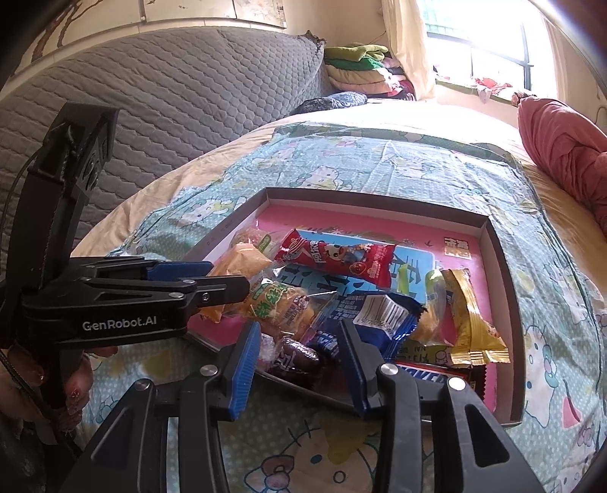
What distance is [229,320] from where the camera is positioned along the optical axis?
0.193 m

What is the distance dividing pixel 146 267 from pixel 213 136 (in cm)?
73.6

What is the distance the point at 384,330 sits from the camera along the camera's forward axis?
0.380ft

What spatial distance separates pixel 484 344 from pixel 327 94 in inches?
70.52

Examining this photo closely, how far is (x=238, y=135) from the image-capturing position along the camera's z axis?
0.790 m

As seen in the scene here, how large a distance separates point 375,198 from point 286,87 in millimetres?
1109

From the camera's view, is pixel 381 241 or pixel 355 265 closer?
pixel 355 265

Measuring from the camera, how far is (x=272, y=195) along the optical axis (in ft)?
1.063

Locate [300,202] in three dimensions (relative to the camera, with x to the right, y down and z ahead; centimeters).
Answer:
(-0.1, -8.7, 31.2)

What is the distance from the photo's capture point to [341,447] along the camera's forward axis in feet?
0.363

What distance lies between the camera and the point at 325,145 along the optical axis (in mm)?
511

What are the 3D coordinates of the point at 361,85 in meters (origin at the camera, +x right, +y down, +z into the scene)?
(0.453, -1.341, 1.307)

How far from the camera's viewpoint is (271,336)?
0.143 metres

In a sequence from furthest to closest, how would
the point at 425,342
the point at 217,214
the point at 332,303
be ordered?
1. the point at 217,214
2. the point at 332,303
3. the point at 425,342

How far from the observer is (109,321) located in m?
0.065

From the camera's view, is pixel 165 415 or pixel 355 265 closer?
pixel 165 415

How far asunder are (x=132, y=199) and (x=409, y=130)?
777 mm
